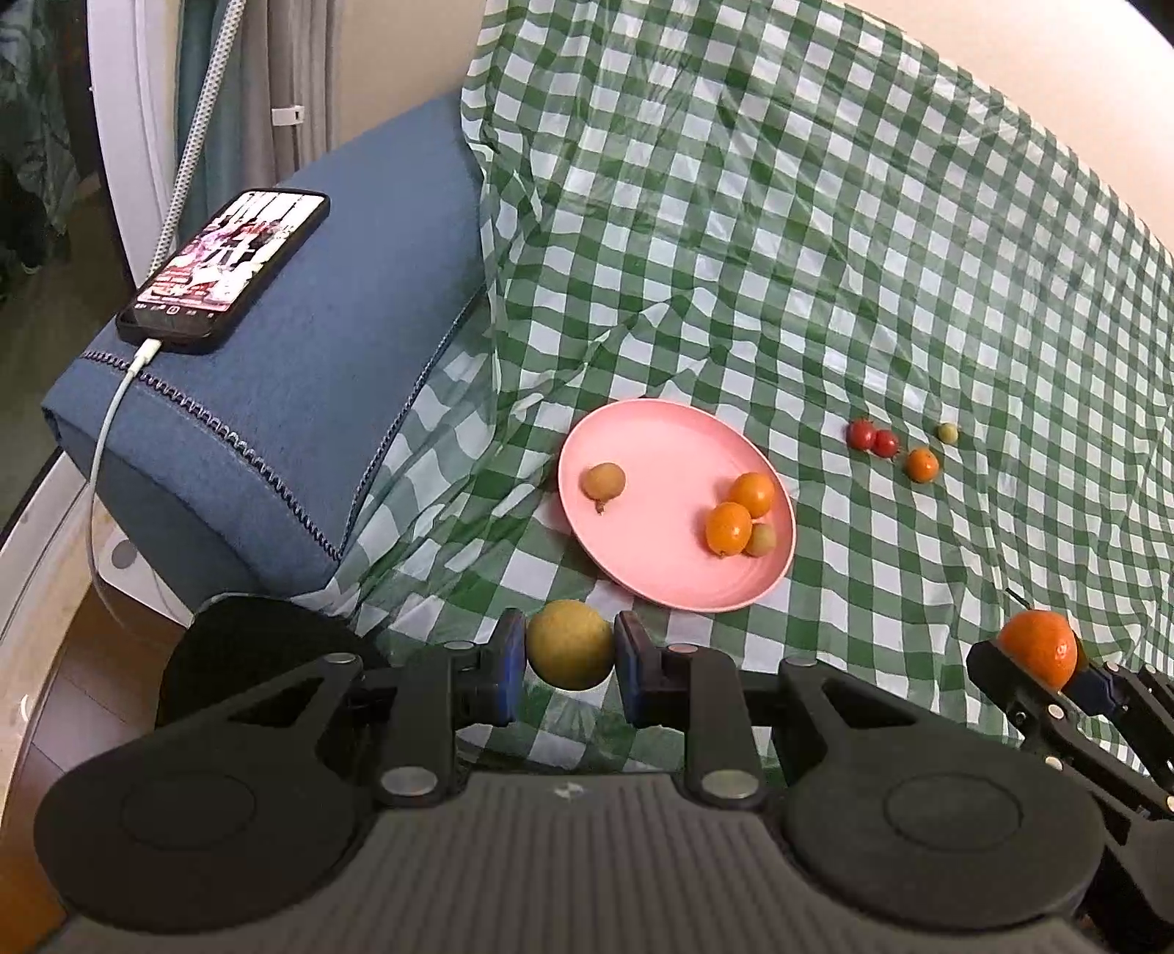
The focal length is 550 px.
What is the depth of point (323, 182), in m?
0.343
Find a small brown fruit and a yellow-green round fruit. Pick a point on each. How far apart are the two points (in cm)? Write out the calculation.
Small brown fruit: pixel (604, 481), depth ≈ 41.0 cm
Yellow-green round fruit: pixel (569, 644), depth ≈ 12.8 cm
Gap in the image plane ≈ 5.0 cm
Depth gap = 41.0 - 12.8 = 28.2 cm
Distance = sqrt(gap in the image plane^2 + depth gap^2) = sqrt(5.0^2 + 28.2^2) = 28.6 cm
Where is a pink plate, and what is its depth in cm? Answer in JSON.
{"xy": [661, 446], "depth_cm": 46.4}
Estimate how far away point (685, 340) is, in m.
0.568
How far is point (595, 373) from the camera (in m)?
0.511
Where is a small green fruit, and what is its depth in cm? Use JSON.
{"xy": [947, 432], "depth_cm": 57.0}
